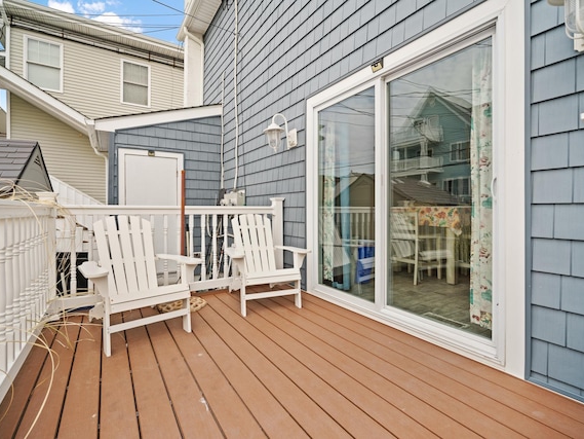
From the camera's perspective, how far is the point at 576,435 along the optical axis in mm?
1291

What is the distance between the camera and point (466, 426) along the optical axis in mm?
1349

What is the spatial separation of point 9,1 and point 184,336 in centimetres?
912

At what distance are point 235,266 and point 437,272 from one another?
7.29 feet

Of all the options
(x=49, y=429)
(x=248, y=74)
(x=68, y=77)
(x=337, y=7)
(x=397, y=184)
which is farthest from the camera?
(x=68, y=77)

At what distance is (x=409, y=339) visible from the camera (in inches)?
87.3

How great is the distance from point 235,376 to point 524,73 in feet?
7.51

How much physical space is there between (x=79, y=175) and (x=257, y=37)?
599cm

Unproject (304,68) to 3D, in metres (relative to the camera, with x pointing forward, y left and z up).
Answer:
(3.57, -0.14, 1.73)

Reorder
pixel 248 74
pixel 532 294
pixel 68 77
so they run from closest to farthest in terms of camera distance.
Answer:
pixel 532 294, pixel 248 74, pixel 68 77

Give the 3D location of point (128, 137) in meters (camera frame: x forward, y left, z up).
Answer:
(5.17, 2.72, 1.37)

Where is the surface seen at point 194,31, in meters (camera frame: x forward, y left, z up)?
(7.12, 2.23, 4.30)

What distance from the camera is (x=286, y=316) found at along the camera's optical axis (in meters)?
2.76

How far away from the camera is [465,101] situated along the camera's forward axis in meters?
2.01

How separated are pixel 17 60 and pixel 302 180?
8.06 metres

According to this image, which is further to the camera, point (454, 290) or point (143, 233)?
point (143, 233)

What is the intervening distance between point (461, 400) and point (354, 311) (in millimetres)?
1313

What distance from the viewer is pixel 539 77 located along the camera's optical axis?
1.63 metres

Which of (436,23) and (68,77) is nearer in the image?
(436,23)

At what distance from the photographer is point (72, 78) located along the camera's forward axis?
7729 mm

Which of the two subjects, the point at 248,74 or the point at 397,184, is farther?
the point at 248,74

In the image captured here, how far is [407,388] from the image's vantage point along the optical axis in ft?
5.35

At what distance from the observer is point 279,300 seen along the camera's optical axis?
3226 millimetres
